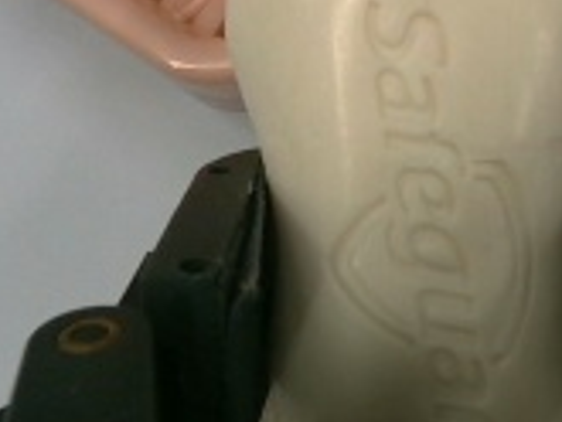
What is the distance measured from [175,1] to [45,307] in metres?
0.077

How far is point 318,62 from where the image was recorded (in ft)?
0.242

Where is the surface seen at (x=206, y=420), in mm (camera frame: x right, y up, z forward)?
(-7, -19, 72)

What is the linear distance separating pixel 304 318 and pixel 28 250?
0.379ft

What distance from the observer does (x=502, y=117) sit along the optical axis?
0.235 feet

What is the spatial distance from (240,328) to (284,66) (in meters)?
0.027

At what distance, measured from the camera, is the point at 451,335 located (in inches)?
2.95

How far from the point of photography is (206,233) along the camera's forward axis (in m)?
0.078

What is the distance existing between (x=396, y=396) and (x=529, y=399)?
1.4 cm

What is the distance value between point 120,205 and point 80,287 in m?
0.021

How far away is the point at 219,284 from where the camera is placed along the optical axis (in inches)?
2.75

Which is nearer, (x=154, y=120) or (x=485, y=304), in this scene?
(x=485, y=304)

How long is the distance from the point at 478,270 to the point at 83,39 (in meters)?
0.130

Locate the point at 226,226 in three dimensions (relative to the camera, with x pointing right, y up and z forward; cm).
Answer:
(-0.5, -0.1, 7.9)

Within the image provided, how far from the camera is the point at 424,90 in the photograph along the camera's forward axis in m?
0.072

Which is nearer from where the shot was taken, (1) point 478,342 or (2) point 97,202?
(1) point 478,342

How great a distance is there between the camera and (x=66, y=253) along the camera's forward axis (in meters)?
0.179

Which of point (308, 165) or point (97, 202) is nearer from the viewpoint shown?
point (308, 165)

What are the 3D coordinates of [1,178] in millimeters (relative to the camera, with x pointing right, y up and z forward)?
(-64, 8, 180)

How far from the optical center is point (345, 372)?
79 mm

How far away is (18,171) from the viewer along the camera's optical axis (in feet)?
0.589
